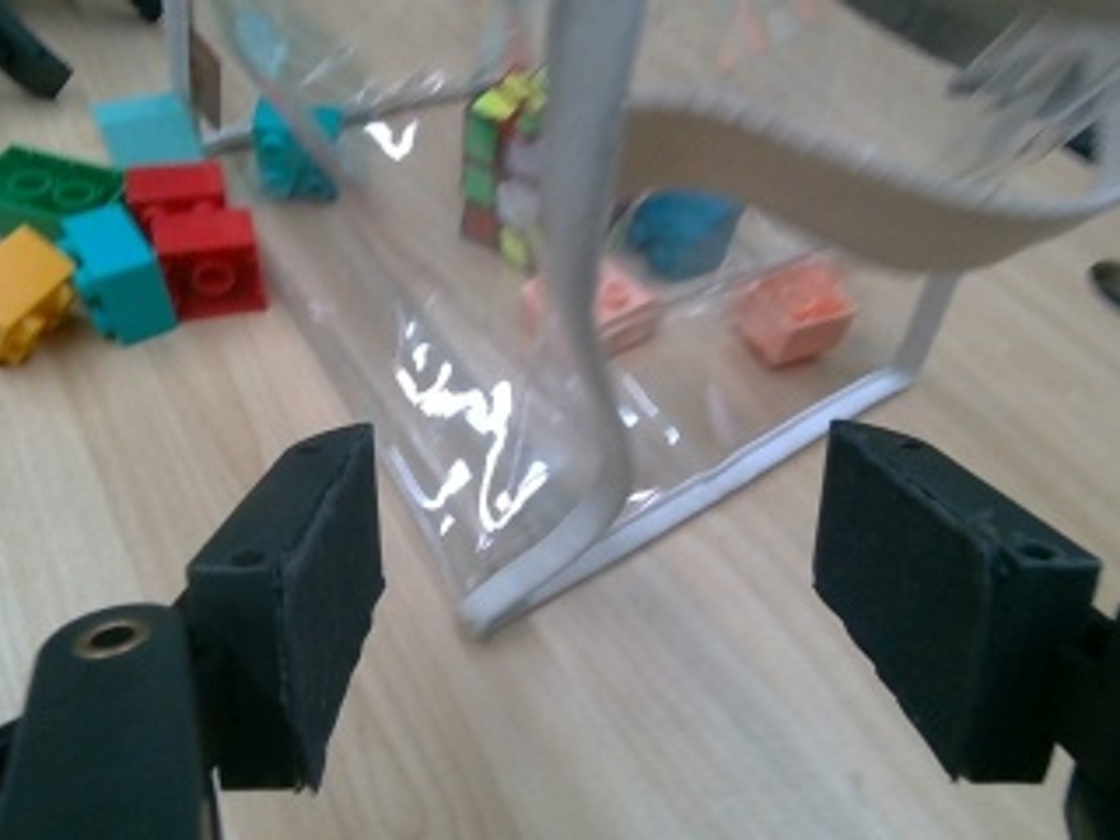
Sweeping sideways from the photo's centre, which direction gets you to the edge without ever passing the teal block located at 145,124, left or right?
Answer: Right.
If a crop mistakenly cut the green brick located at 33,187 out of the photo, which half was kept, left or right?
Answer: Right.
